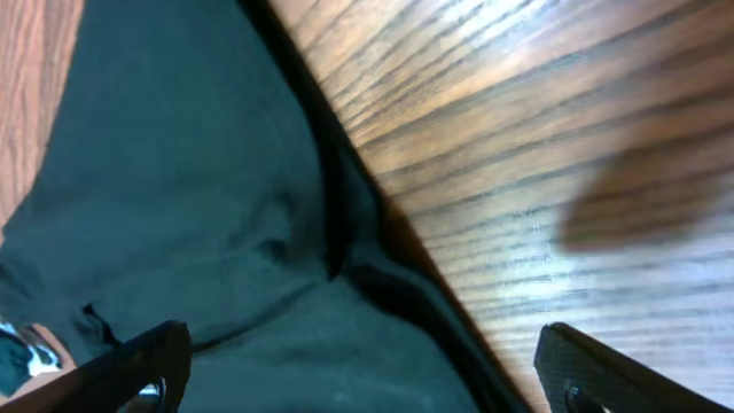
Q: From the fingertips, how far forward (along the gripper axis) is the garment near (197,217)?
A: around 0.096 metres
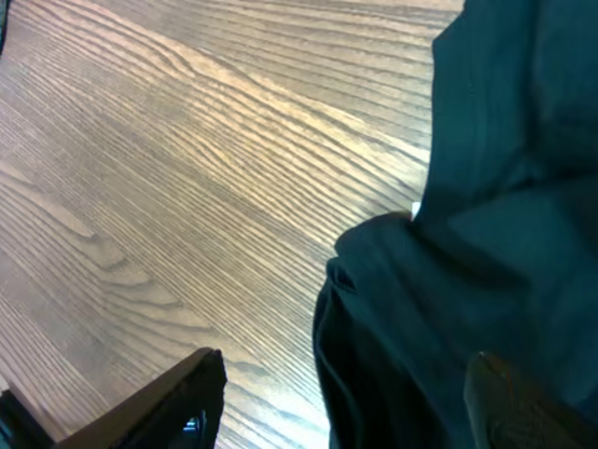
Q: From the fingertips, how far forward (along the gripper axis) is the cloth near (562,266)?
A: around 0.071 metres
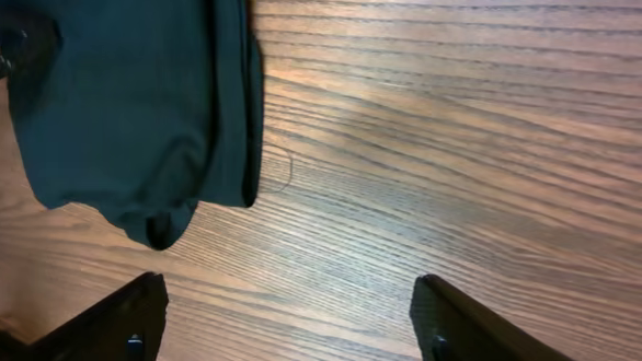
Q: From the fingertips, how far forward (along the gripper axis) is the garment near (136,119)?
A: around 0.163 metres
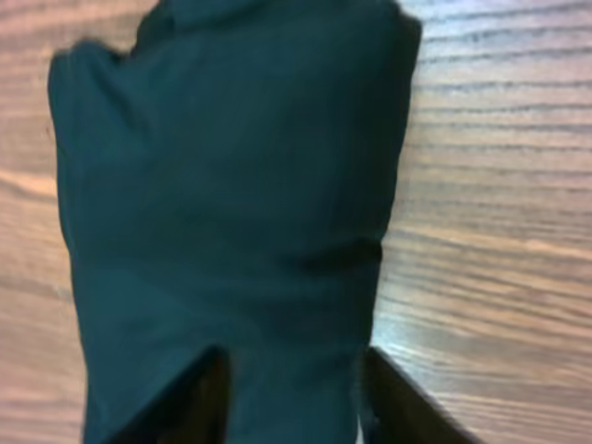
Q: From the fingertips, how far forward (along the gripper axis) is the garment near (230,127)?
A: around 0.101 metres
